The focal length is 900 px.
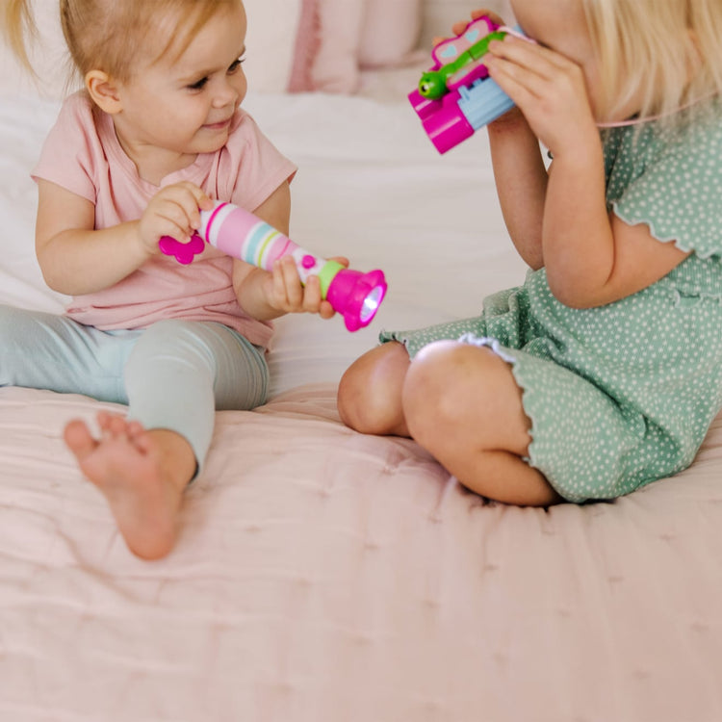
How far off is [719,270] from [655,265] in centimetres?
9

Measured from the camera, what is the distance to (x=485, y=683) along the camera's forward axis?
26.8 inches

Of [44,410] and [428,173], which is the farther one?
[428,173]

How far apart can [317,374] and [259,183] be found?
28 centimetres

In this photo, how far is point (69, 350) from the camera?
1.16m

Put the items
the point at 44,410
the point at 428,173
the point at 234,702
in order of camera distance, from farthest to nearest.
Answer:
1. the point at 428,173
2. the point at 44,410
3. the point at 234,702

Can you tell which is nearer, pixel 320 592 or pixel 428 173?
pixel 320 592

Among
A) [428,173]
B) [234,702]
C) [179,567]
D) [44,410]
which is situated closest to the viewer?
[234,702]

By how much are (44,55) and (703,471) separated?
1.55 m

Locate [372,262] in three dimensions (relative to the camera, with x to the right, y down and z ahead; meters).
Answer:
(0.02, -0.17, 1.52)

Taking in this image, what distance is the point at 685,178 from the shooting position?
88 centimetres

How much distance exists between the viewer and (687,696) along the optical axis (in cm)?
67

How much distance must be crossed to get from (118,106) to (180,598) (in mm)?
634

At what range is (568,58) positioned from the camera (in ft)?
2.84

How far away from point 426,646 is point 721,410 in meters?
0.62

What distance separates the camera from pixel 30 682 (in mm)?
668

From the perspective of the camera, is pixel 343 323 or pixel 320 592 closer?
pixel 320 592

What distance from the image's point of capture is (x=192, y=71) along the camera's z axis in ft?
3.38

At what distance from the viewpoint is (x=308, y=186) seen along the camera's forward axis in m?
1.72

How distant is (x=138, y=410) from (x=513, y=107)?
0.51 m

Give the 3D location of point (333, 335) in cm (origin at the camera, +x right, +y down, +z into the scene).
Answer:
(-4, -4, 134)

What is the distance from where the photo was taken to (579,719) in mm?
654

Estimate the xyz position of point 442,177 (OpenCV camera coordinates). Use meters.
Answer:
(0.16, -0.37, 1.79)
